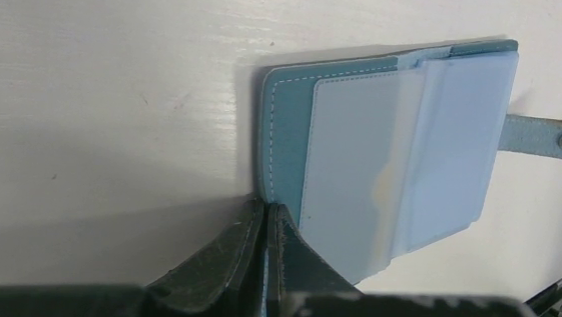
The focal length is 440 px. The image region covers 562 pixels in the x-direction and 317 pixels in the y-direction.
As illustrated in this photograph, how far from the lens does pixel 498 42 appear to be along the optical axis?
0.21 metres

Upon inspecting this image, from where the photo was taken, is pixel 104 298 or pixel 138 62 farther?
pixel 138 62

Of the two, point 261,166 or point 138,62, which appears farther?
point 261,166

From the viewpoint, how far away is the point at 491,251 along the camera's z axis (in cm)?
29.6

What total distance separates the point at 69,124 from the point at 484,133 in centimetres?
18.6

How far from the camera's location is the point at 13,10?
91mm

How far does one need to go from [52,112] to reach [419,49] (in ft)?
0.44

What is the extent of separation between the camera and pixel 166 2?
110 mm

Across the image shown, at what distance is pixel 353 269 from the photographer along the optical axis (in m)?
0.19

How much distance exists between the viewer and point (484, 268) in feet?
0.99

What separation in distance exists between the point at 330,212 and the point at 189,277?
89 mm

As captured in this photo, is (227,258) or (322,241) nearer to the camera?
(227,258)

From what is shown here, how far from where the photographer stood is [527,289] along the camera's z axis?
1.314 ft

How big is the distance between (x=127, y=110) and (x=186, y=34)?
0.03 metres

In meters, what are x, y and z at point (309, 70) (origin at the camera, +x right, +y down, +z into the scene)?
(0.009, -0.028, 0.138)

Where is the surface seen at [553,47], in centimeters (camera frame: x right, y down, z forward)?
(16.7, -6.8, 26.3)

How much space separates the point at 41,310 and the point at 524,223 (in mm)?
358

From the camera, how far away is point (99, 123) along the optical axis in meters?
0.11

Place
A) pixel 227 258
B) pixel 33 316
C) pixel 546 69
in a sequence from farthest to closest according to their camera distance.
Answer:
pixel 546 69 → pixel 227 258 → pixel 33 316

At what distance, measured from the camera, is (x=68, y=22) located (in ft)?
0.32

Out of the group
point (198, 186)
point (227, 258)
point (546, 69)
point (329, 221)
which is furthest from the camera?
point (546, 69)

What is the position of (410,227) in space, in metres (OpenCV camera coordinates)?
(0.061, 0.033, 0.204)

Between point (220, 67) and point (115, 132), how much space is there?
0.04 metres
